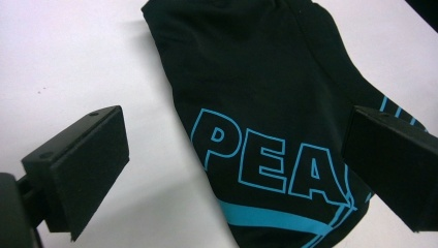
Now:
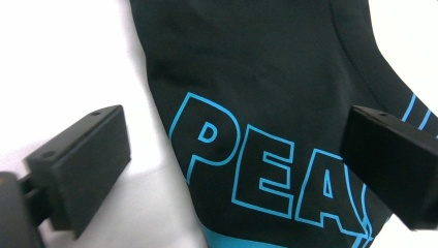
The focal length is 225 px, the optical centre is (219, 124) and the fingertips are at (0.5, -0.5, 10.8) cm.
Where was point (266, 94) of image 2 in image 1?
[259, 106]
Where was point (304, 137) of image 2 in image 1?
[292, 136]
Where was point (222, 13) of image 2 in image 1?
[222, 54]
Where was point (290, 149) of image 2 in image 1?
[282, 144]
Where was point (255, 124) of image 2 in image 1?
[253, 128]
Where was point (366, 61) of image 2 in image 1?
[342, 75]
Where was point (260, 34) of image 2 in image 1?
[252, 65]
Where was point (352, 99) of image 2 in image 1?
[333, 104]
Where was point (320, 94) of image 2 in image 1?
[304, 103]
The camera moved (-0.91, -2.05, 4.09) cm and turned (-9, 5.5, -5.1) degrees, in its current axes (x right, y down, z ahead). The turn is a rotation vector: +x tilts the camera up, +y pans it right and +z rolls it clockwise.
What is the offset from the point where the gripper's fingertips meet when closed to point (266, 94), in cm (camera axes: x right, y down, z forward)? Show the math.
Same point in image 1: (259, 106)
Lens distortion: small
Corrected for the turn = (259, 106) rotated by (9, -5.5, 5.1) degrees = (241, 73)
Disparity in x = 241 - 266 = -25 px
Pixels from centre = 241 - 219 = 22 px
Depth = (focal length * move right - pixels from centre * move ahead) / disparity = (225 * (-0.91) - 22 * 4.09) / (-25) = (-204.75 - 89.98) / (-25) = -294.73 / (-25) = 11.8 cm
Right of the camera = (x - centre x) * depth / focal length = (266 - 219) * 11.8 / 225 = 2.5 cm
Down from the camera = (y - centre y) * depth / focal length = (94 - 124) * 11.8 / 225 = -1.6 cm
From the fingertips = (right, down, depth) - fingertips = (2.5, -1.6, 11.8) - (0.5, -0.5, 10.8) = (2.0, -1.1, 1.0) cm
Between the fingers? maybe
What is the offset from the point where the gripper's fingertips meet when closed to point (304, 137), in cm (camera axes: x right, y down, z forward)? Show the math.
Same point in image 1: (292, 136)
Lens distortion: small
Corrected for the turn = (292, 136) rotated by (9, -5.5, 5.1) degrees = (269, 106)
Disparity in x = 269 - 304 = -35 px
Pixels from centre = 269 - 219 = 50 px
Depth = (focal length * move right - pixels from centre * move ahead) / disparity = (225 * (-0.91) - 50 * 4.09) / (-35) = (-204.75 - 204.5) / (-35) = -409.25 / (-35) = 11.7 cm
Right of the camera = (x - centre x) * depth / focal length = (304 - 219) * 11.7 / 225 = 4.4 cm
Down from the camera = (y - centre y) * depth / focal length = (137 - 124) * 11.7 / 225 = 0.7 cm
From the fingertips = (right, down, depth) - fingertips = (4.4, 0.7, 11.7) - (0.5, -0.5, 10.8) = (3.9, 1.2, 0.9) cm
Between the fingers? maybe
